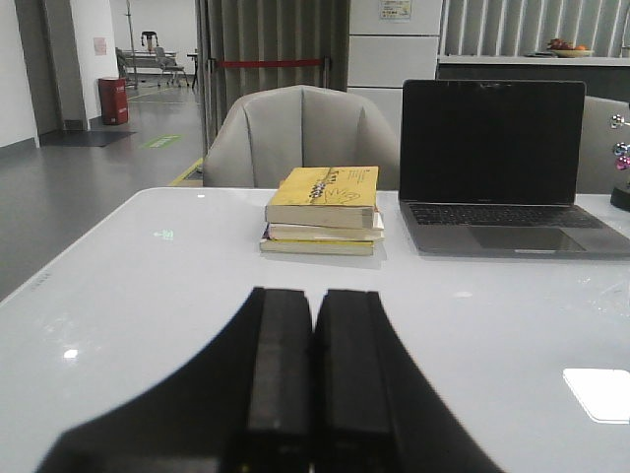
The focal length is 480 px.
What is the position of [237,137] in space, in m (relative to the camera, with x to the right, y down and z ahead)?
(-0.183, -0.180, 1.129)

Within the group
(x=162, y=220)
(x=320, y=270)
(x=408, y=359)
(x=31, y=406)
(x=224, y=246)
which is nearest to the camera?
(x=408, y=359)

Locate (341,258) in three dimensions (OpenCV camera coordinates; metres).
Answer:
(0.034, 0.058, 0.638)

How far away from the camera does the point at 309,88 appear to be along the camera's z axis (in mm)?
1235

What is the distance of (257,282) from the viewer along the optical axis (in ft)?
1.890

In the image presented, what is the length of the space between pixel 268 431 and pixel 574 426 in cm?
37.5

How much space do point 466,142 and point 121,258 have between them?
0.571 m

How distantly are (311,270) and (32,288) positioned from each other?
0.325 m

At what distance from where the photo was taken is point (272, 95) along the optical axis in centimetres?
118.5

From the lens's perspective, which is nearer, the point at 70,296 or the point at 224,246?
the point at 70,296

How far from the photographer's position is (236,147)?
3.687 feet

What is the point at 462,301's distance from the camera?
1.755 ft

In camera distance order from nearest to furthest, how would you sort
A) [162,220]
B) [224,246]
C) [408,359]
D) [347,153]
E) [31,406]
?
1. [408,359]
2. [31,406]
3. [224,246]
4. [162,220]
5. [347,153]

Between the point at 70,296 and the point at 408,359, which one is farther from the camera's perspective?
the point at 70,296

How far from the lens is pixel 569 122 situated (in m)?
0.811

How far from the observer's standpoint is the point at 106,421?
2.59 inches

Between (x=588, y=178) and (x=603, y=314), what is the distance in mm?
682

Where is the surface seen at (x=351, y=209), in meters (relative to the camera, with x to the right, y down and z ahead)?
(0.047, -0.007, 0.628)

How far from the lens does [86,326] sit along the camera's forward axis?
487 millimetres

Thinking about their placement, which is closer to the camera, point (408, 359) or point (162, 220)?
point (408, 359)

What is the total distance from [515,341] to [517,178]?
43.8 centimetres

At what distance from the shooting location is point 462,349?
1.484 feet

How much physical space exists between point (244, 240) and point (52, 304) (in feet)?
0.835
